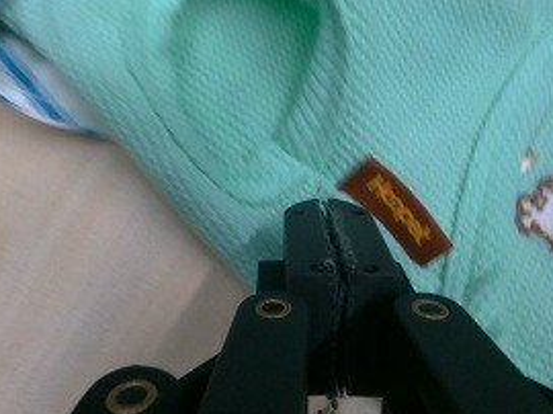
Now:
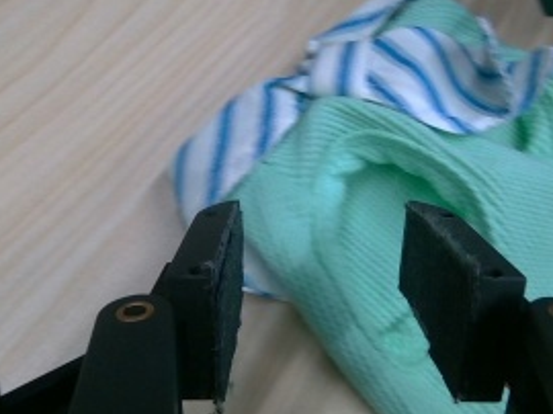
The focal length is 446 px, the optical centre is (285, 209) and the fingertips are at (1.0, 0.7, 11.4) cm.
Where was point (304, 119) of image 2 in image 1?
out of view
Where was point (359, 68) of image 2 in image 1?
out of view
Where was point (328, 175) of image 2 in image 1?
out of view
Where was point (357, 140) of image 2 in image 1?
out of view
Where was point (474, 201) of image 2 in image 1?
out of view
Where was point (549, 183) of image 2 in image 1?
out of view
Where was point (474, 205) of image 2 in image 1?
[328, 2]
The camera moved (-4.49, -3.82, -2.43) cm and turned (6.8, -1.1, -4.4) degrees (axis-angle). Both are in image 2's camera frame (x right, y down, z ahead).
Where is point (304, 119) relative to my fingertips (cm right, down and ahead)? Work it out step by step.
Match in image 1: out of view, so can't triangulate
Depth ≈ 14.6 cm
Right of the camera = (x - centre x) · depth / focal length = (304 - 285) · 14.6 / 446 = 0.6 cm
Down from the camera = (y - centre y) · depth / focal length = (119 - 209) · 14.6 / 446 = -2.9 cm
Offset = (right, down, depth) - fingertips = (0.6, -2.9, 14.6) - (1.0, 0.7, 11.4) = (-0.4, -3.6, 3.2) cm
Between the fingers? no
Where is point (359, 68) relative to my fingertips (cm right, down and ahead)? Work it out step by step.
Match in image 1: out of view, so can't triangulate
Depth ≈ 15.2 cm
Right of the camera = (x - centre x) · depth / focal length = (359 - 285) · 15.2 / 446 = 2.5 cm
Down from the camera = (y - centre y) · depth / focal length = (68 - 209) · 15.2 / 446 = -4.8 cm
Offset = (right, down, depth) - fingertips = (2.5, -4.8, 15.2) - (1.0, 0.7, 11.4) = (1.5, -5.5, 3.8) cm
Between the fingers? no
